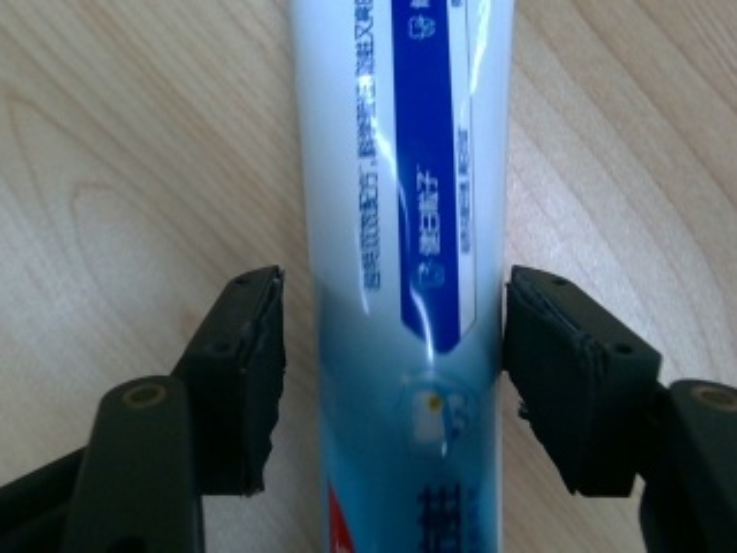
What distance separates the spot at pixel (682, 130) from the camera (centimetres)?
12.1cm
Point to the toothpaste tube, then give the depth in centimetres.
(399, 231), 9.4cm
